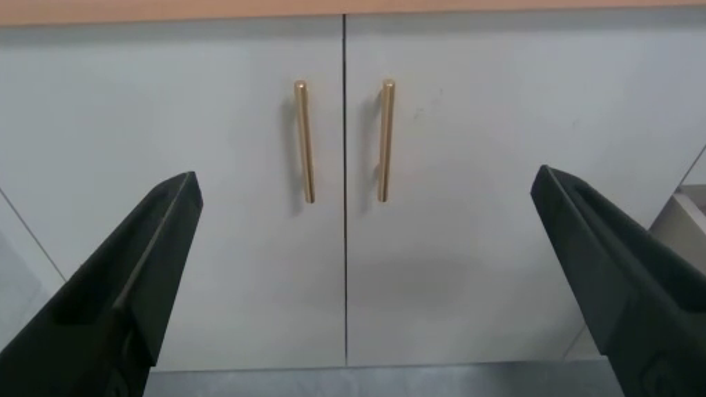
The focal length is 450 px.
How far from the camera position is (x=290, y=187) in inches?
17.98

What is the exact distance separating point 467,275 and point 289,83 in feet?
1.103

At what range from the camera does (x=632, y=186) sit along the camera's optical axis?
0.478 metres

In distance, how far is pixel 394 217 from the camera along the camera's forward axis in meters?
0.492

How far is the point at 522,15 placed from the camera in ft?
1.134

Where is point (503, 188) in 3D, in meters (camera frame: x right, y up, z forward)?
(0.153, 0.010, 0.470)

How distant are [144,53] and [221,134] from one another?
9.2 cm

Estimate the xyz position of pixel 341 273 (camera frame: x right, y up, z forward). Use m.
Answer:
(-0.014, -0.091, 0.556)

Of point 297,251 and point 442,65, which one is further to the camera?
point 297,251

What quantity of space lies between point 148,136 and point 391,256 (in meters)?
0.294

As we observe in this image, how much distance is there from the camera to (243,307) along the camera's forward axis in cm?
60.3

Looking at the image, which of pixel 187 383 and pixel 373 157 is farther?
pixel 187 383

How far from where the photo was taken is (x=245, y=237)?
506mm

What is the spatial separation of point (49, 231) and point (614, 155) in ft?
1.964

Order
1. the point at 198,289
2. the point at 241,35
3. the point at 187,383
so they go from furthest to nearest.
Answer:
the point at 187,383, the point at 198,289, the point at 241,35

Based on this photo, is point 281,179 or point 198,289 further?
point 198,289

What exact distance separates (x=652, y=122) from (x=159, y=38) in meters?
0.434

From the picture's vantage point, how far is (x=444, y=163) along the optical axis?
0.442 m

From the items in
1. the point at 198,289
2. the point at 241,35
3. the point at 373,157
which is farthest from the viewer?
the point at 198,289

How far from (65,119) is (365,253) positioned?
1.092 ft

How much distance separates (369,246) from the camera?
524 mm

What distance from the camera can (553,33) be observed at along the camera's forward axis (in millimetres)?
356

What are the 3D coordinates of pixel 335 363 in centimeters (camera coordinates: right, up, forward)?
(-3.0, -26.2, 71.7)
